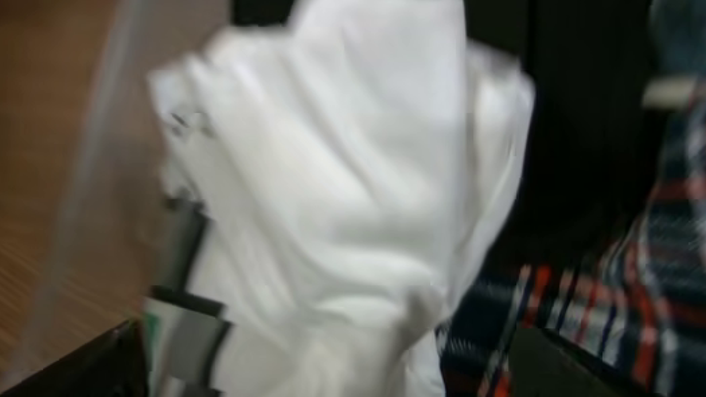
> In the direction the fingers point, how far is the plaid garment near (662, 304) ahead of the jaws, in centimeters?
3.6cm.
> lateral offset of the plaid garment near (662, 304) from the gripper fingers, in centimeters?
10.1cm right.
